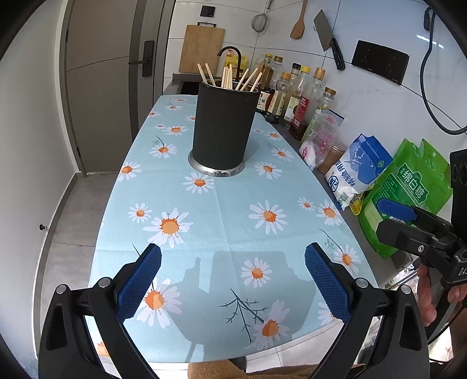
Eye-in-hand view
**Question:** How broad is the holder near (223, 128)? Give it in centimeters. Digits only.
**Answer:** 9.8

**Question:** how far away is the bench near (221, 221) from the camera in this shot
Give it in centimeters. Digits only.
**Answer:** 26.2

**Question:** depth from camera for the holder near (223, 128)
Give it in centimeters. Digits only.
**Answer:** 27.7

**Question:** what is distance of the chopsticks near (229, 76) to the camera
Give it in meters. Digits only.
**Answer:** 0.290

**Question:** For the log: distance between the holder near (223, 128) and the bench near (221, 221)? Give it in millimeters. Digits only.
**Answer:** 147

